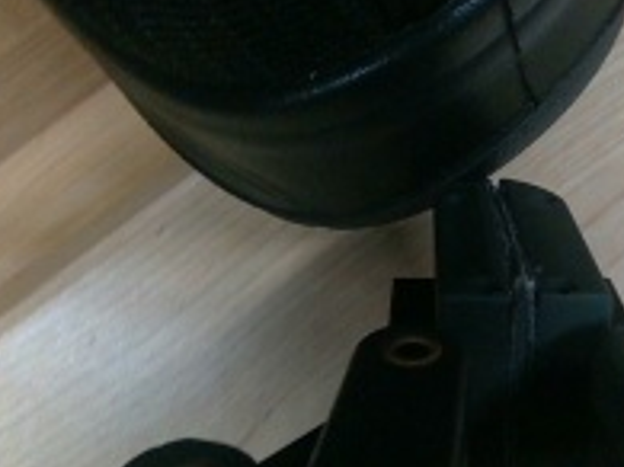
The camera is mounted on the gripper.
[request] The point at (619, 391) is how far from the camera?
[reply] 2.6 in
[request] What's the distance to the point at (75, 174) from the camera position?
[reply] 5.4 in
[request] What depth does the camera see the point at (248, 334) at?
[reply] 5.2 in
